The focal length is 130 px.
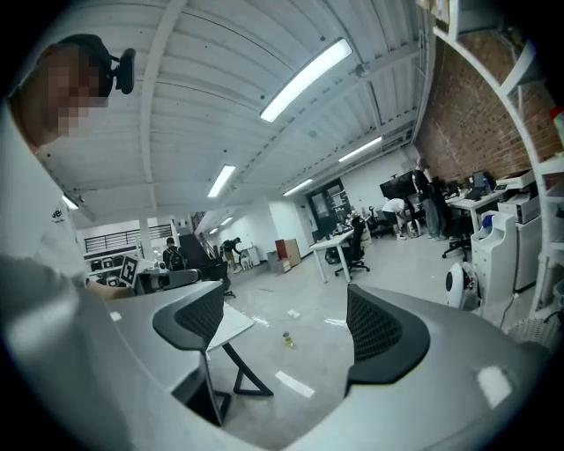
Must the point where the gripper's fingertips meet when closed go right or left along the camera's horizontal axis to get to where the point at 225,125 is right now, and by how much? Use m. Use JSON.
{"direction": "left", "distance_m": 0.838}

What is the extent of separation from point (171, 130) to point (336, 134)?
122.21 inches

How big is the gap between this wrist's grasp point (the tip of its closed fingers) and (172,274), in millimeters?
228

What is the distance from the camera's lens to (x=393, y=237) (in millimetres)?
3212

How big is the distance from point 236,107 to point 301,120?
1019 mm

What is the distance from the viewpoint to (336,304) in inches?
62.38

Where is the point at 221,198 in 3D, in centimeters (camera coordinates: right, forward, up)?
(-199.5, 411.5, 73.4)

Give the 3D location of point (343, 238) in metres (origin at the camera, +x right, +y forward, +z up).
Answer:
(1.067, 2.213, -0.304)

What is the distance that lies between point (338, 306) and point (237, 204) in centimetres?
431.0

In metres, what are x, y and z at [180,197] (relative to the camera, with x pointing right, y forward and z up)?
(-2.801, 3.101, 0.637)

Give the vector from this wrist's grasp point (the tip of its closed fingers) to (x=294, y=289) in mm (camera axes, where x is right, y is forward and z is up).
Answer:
(256, 2427, -1342)

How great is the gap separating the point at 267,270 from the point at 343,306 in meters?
3.627

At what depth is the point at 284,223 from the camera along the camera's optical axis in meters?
4.758

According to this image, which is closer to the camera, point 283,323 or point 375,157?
point 283,323

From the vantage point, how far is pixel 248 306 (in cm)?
232.7

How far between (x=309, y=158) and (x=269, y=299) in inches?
141.57

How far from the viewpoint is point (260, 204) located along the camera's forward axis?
478.7cm

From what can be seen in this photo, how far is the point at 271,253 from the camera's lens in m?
4.330

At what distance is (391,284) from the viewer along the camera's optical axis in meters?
1.430

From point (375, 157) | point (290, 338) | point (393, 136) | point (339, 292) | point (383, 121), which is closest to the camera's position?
point (290, 338)

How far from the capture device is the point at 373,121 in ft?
7.443

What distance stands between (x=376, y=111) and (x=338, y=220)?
8.757ft

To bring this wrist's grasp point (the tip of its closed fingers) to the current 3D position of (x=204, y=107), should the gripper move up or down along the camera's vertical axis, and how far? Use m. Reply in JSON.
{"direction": "up", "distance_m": 1.468}

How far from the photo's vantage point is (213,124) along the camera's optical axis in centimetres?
153.1

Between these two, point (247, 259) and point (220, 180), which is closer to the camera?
point (220, 180)

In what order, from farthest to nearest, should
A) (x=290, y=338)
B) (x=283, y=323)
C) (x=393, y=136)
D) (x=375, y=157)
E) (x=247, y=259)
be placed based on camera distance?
(x=247, y=259)
(x=375, y=157)
(x=393, y=136)
(x=283, y=323)
(x=290, y=338)

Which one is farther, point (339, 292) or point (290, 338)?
point (339, 292)
